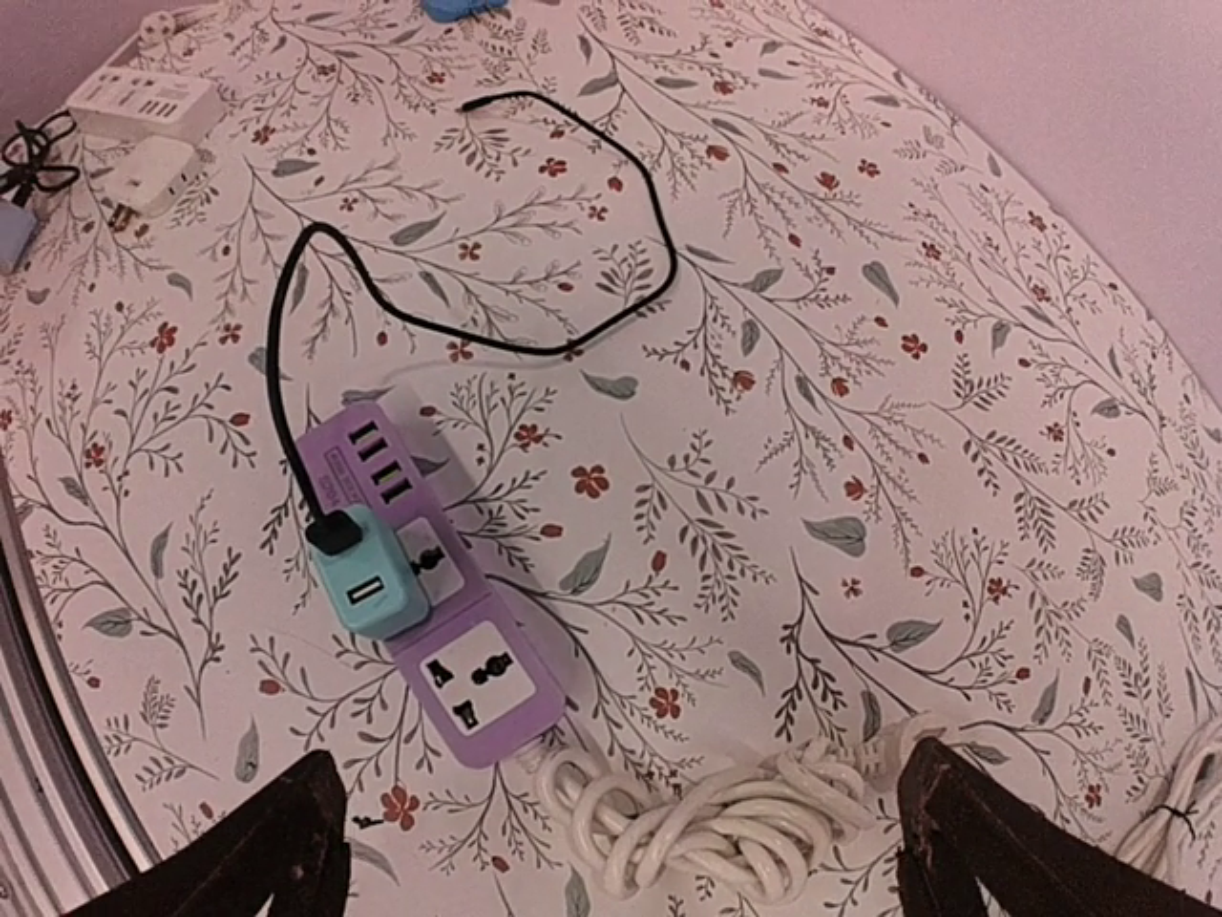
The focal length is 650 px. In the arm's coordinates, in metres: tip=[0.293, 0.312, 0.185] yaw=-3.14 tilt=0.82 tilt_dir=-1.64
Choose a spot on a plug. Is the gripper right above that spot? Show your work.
Plug: at (363, 564)
Going straight down, the gripper lands at: (587, 736)
Error right in the picture ≈ -0.075 m
Error up in the picture ≈ 0.056 m
Picture right, in the arm's axes = (cos(yaw), sin(yaw)) = (cos(-3.14), sin(-3.14)) = (-1.000, -0.002)
Picture up, in the arm's axes = (-sin(yaw), cos(yaw)) = (0.002, -1.000)
Move = error right * picture right + error up * picture up = -0.075 * (-1.000, -0.002) + 0.056 * (0.002, -1.000) = (0.075, -0.056) m
Target = tip + move = (0.293, 0.312) + (0.075, -0.056) = (0.368, 0.256) m
Distance to move = sqrt(0.075^2 + (-0.056)^2) = 0.094 m
Lined up (within 0.02 m)? 0.094 >= 0.02, so no
